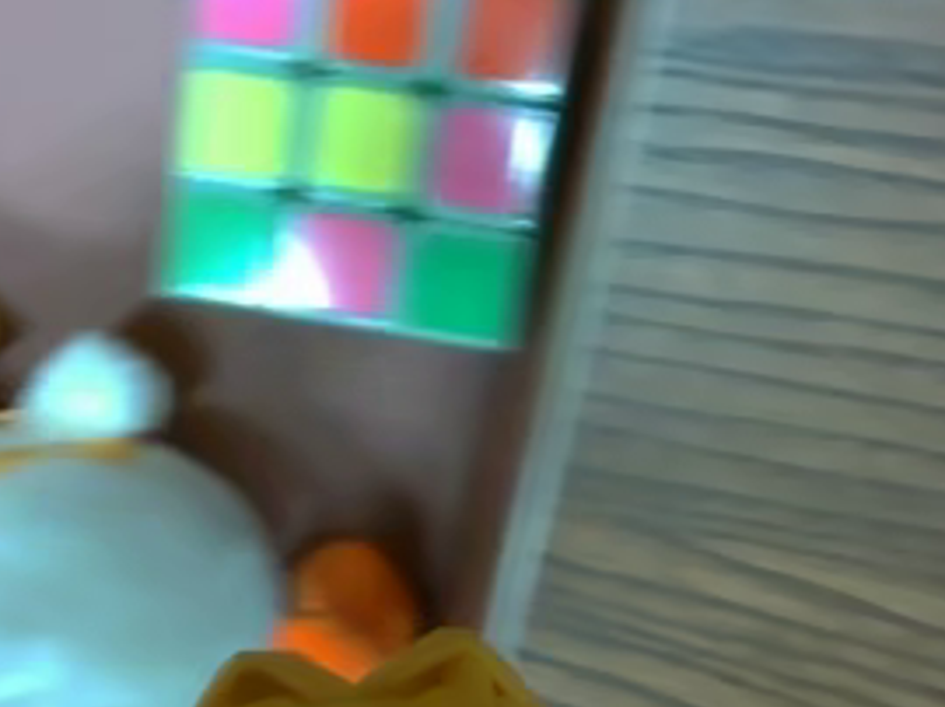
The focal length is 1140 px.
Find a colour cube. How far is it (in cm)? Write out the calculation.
Pixel: (379, 54)
Opposite edges: (181, 104), (547, 164)
Span in the image = sqrt((547 - 181)^2 + (164 - 104)^2) = 371 px
True span ≈ 5.7 cm
Distance from the camera = focal length * true span / span in the image = 1140 * 5.7 / 371 = 17.5 cm
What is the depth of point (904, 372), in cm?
23.5
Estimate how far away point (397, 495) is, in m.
0.246
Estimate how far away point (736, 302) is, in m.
0.233
